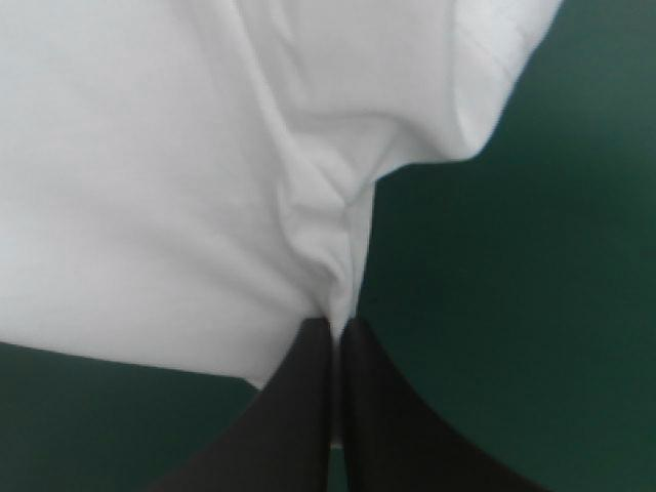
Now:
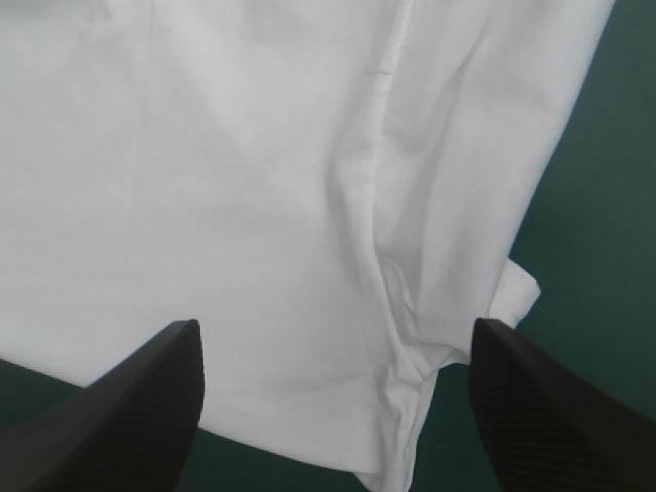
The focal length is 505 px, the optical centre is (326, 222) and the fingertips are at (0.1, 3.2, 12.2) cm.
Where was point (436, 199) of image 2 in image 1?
out of view
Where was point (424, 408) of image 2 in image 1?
[361, 253]
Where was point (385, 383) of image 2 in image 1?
[284, 223]
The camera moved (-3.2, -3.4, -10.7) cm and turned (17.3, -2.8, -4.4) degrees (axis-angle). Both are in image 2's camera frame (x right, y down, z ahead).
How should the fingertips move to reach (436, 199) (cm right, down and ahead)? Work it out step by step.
In image 1: out of view, so can't triangulate
Estimated depth ≈ 18.2 cm
Right of the camera = (x - centre x) · depth / focal length = (436 - 326) · 18.2 / 505 = 4.0 cm
Down from the camera = (y - centre y) · depth / focal length = (199 - 222) · 18.2 / 505 = -0.8 cm
From the fingertips = (right, down, depth) - fingertips = (4.0, -0.8, 18.2) - (0.1, 3.2, 12.2) = (3.9, -4.0, 6.0) cm
Would closing now pinch that exact spot? no
